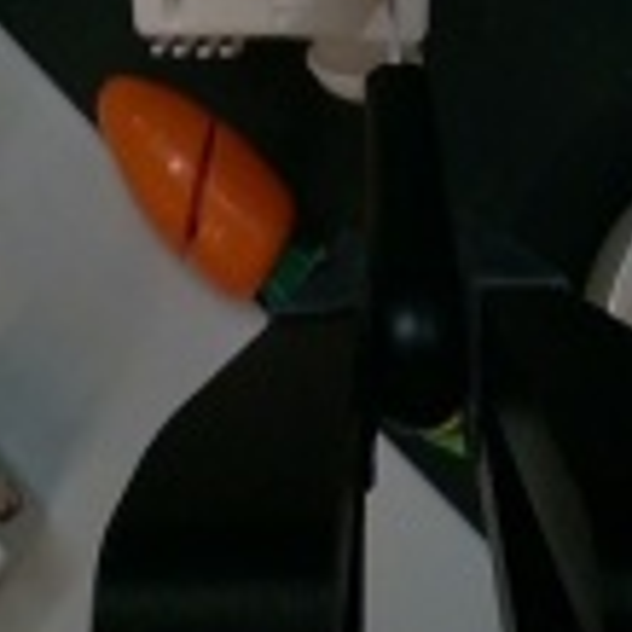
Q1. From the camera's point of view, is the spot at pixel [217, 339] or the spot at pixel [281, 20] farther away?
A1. spot at pixel [217, 339]

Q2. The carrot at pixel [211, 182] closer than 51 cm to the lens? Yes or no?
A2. Yes

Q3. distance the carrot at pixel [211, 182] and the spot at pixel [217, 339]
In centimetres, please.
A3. 4.8

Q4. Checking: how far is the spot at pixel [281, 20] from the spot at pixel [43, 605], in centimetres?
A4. 19.2

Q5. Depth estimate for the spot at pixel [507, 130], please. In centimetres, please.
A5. 31.5

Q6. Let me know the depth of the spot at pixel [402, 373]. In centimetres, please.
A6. 11.5

